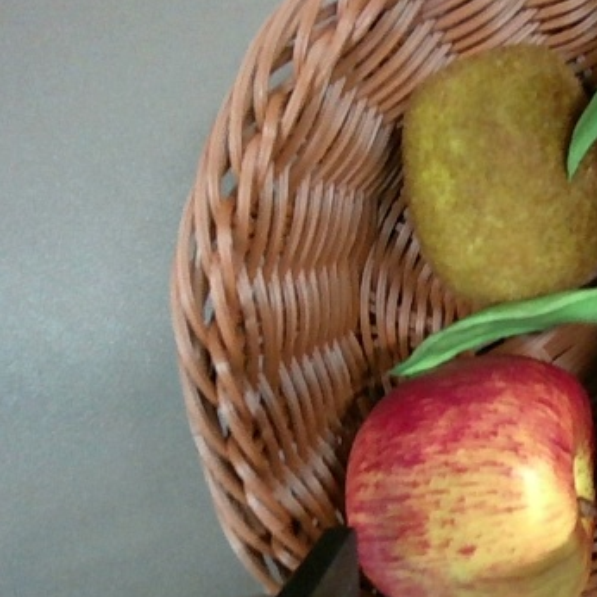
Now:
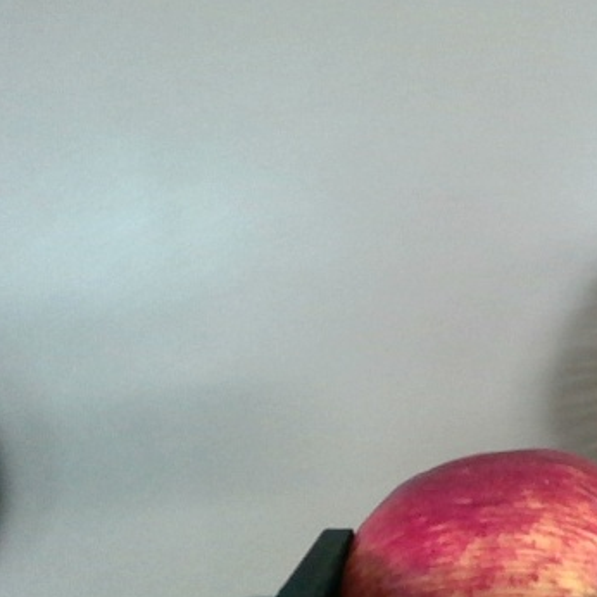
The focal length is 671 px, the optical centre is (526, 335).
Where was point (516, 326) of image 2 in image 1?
[76, 340]
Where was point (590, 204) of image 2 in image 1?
[120, 38]
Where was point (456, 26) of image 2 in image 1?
out of view
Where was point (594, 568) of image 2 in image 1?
moved
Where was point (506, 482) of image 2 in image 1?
moved
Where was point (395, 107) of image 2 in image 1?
out of view
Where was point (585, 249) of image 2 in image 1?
[150, 138]
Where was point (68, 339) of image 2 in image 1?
out of view
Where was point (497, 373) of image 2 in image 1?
[80, 440]
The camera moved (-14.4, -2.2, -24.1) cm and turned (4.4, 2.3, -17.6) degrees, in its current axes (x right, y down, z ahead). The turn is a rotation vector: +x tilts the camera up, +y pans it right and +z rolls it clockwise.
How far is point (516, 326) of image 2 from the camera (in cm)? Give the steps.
In image 1: (76, 340)
Lens distortion: small
Corrected for the turn = (76, 340) rotated by (-4.4, -2.3, 17.6) degrees = (51, 248)
Shift in x = 51 - 516 = -465 px
Pixels from centre = 51 - 526 = -475 px
Depth = (focal length * move right - pixels from centre * move ahead) / shift = (671 * (-14.4) - (-475) * (-24.1)) / (-465) = (-9662.4 - 11447.5) / (-465) = -21109.9 / (-465) = 45.4 cm
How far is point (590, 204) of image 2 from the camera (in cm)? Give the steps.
In image 1: (120, 38)
Lens distortion: small
Corrected for the turn = (120, 38) rotated by (-4.4, -2.3, 17.6) degrees = (199, -18)
Shift in x = 199 - 590 = -391 px
Pixels from centre = 199 - 526 = -327 px
Depth = (focal length * move right - pixels from centre * move ahead) / shift = (671 * (-14.4) - (-327) * (-24.1)) / (-391) = (-9662.4 - 7880.7) / (-391) = -17543.1 / (-391) = 44.9 cm
